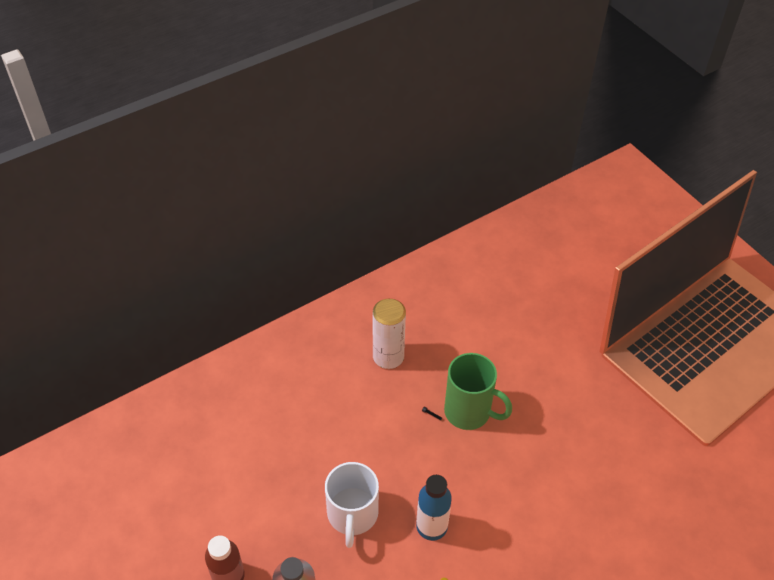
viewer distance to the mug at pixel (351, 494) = 1.47 m
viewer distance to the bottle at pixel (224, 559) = 1.31 m
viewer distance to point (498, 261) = 1.76 m
